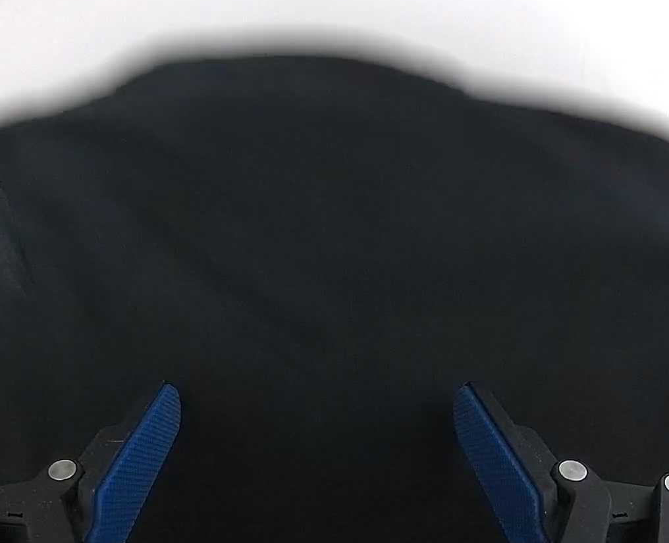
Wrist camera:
**the surface at <473, 507> or the surface at <663, 324> nearer to camera
Answer in JSON.**
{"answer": "surface at <473, 507>"}

**What's the spatial distance between the surface at <99, 408> and the surface at <663, 324>? (in millimeters) Answer in JSON.**
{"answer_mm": 243}

**Measured from the camera, is the surface at <571, 211> farther than the surface at <99, 408>? Answer in JSON.**
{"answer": true}

**Does the surface at <380, 411> lie beyond 200 millimetres of the camera? Answer in JSON.**
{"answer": false}

**What's the depth of the surface at <432, 64> in this frame? (in millimeters) Answer in JSON.**
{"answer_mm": 229}

